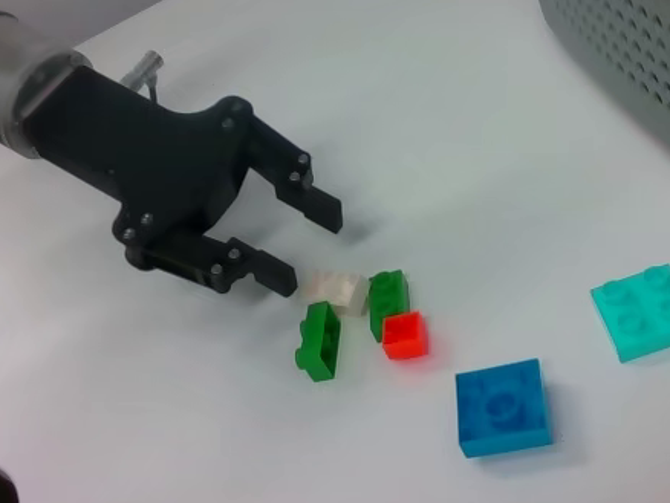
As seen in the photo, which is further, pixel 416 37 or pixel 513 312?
pixel 416 37

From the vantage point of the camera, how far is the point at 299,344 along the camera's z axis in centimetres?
41.9

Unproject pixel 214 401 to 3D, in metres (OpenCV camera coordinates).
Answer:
(-0.052, 0.066, 0.413)

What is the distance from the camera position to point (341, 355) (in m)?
0.403

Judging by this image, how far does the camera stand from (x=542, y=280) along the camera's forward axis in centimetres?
38.8

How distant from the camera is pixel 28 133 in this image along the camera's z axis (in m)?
0.405

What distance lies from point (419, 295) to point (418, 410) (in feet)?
0.203

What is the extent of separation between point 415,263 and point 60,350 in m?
0.190

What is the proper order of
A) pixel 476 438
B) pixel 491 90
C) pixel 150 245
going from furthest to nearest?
pixel 491 90, pixel 150 245, pixel 476 438

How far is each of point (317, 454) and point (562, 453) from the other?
0.097 metres

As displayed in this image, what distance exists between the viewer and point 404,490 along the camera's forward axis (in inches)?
13.48

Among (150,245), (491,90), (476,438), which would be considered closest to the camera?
(476,438)

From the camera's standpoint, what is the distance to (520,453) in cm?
33.4

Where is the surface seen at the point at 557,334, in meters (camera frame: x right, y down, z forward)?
(0.088, 0.033, 0.365)

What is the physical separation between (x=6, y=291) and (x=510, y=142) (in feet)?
0.974

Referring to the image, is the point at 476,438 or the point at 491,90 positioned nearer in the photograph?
the point at 476,438

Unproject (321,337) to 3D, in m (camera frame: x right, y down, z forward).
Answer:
(-0.005, 0.036, 0.392)

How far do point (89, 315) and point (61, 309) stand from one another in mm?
22

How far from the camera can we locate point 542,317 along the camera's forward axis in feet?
1.229

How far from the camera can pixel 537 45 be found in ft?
1.691

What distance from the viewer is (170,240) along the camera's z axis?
0.392 metres

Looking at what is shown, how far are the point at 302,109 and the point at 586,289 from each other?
9.72 inches

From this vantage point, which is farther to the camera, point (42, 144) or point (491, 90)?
point (491, 90)
